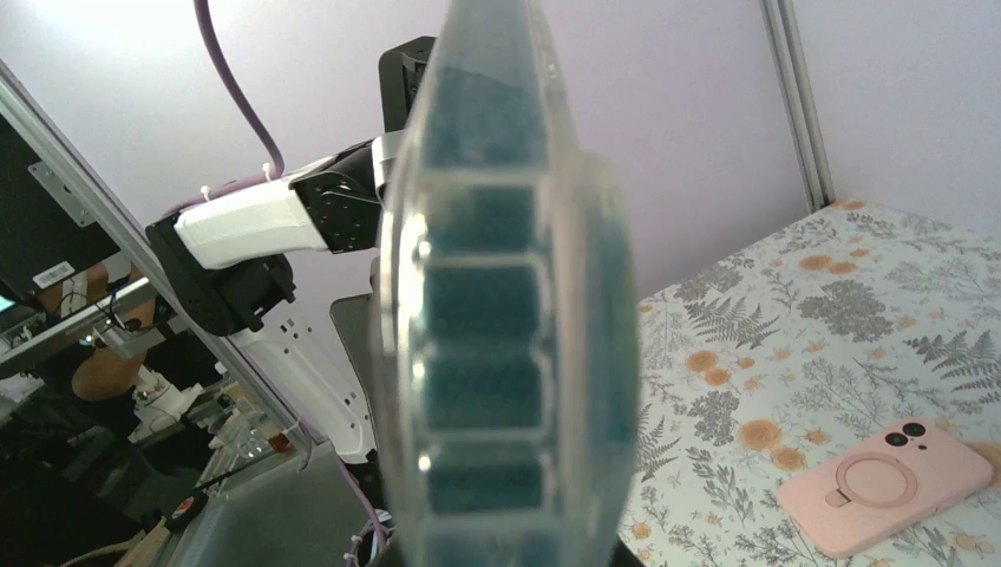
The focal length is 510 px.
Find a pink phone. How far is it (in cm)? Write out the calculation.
Location: (908, 473)
Opposite edges: (803, 529), (962, 444)
Span in the image = √((962 − 803)² + (529 − 444)²) = 180 px
Real span ≈ 15.1 cm
Distance from the camera = focal length × real span / span in the image = 510 × 15.1 / 180 = 42.8 cm
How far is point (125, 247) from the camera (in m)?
0.752
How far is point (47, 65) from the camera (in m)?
0.670
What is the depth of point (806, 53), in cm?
76.4
